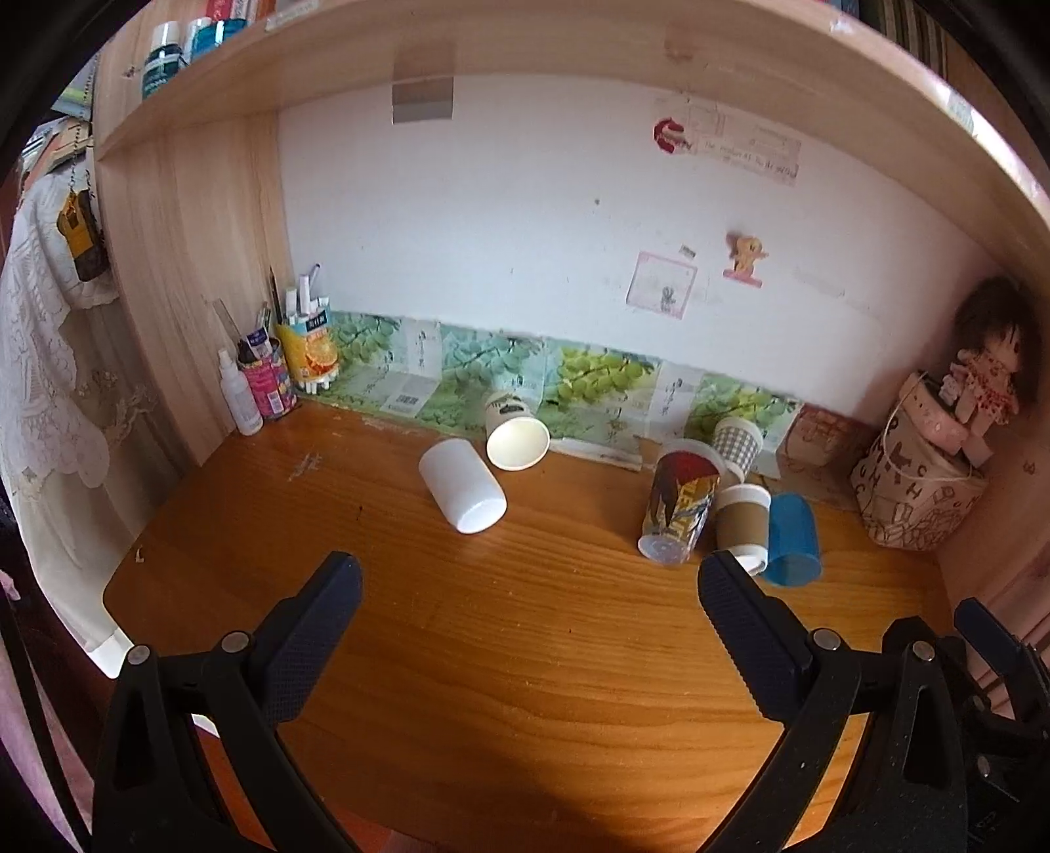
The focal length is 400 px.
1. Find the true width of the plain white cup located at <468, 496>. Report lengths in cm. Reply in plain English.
Width-wise, the plain white cup located at <468, 496> comes in at 6 centimeters.
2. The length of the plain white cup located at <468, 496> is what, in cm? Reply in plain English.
The overall length of the plain white cup located at <468, 496> works out to 10 centimeters.
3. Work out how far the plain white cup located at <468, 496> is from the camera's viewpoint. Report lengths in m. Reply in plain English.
From the lens, the plain white cup located at <468, 496> is about 0.39 meters away.
